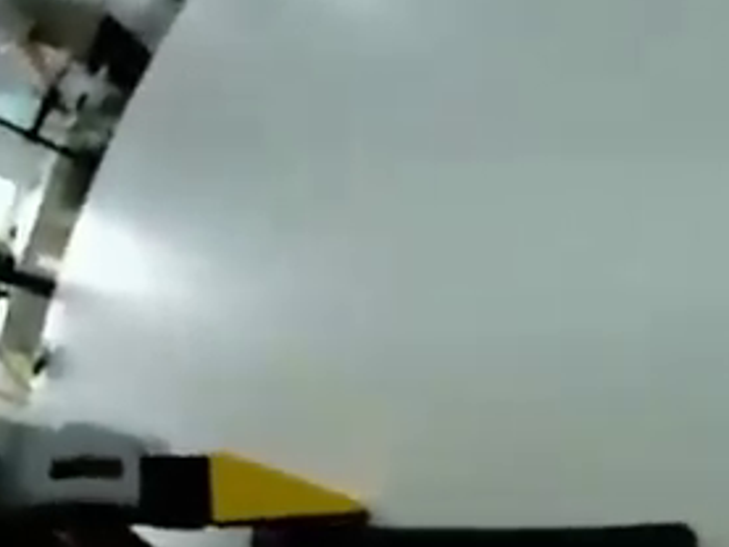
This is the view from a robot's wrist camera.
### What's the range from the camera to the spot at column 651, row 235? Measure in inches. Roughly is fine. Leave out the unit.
5

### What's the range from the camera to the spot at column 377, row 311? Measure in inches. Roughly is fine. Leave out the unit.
8

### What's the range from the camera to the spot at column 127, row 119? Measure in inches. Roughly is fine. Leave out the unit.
32

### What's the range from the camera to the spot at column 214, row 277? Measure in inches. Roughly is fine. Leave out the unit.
13

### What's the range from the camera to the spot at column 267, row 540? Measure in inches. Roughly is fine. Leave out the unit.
7

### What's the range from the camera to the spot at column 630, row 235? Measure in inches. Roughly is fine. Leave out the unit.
5

